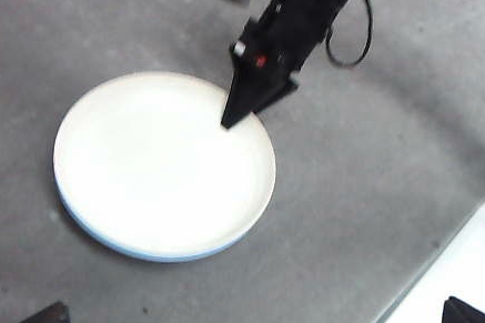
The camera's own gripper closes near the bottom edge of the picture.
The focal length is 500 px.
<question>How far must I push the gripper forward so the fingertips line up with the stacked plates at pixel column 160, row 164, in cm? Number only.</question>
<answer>39</answer>
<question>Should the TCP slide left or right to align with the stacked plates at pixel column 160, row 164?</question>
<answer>left</answer>
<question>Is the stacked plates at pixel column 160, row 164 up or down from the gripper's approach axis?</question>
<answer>down</answer>
